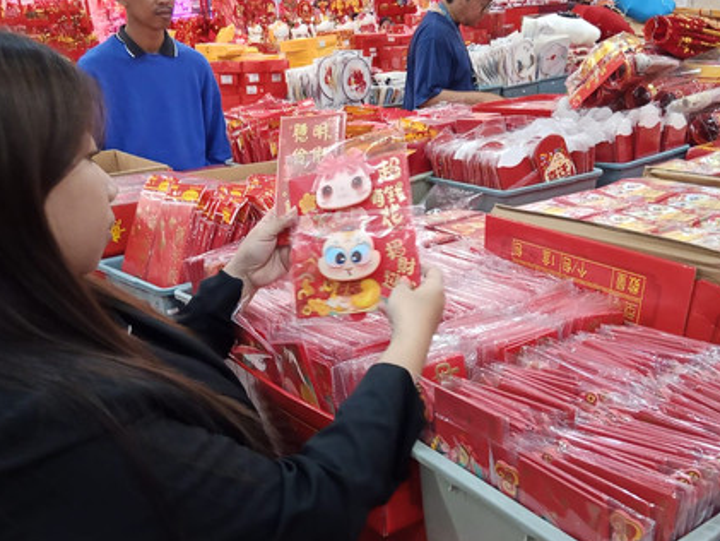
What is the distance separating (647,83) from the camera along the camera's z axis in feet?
9.65

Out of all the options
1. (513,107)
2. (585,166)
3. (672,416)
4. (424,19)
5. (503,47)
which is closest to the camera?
(672,416)

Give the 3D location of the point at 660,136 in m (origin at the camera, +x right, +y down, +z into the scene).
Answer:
(1.04, -0.46, 2.65)

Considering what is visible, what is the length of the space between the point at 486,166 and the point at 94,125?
5.45ft

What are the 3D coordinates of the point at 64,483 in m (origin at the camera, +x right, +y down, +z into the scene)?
(-0.27, 0.20, 0.72)

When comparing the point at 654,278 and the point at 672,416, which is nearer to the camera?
the point at 672,416

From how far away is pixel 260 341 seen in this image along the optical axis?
4.49 ft

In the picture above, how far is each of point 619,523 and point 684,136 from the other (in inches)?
87.2

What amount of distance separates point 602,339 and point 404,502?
0.43 metres

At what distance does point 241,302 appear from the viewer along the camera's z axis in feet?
4.90

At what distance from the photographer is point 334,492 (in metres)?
0.82

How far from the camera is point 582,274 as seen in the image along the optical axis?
4.98ft

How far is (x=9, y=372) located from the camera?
2.42 feet

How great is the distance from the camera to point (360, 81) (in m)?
4.90

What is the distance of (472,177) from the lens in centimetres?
244

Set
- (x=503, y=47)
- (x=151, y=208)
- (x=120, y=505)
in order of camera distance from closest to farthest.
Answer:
(x=120, y=505) < (x=151, y=208) < (x=503, y=47)

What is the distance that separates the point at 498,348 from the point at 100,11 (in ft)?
52.7

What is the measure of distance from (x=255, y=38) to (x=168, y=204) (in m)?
10.6

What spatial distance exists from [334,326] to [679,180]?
1.15 metres

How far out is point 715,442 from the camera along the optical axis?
0.95 m

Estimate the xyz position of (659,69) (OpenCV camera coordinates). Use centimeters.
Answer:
(117, -78, 301)

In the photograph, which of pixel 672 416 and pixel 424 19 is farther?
pixel 424 19

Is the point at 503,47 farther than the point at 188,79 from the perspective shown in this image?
Yes
